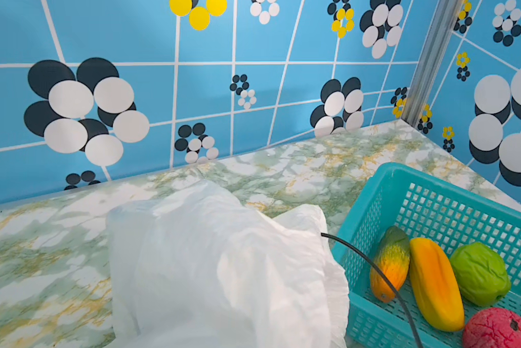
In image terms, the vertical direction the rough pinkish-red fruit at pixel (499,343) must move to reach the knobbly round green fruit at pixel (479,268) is up.
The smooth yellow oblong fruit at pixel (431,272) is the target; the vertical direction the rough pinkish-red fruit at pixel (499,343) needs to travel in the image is up.
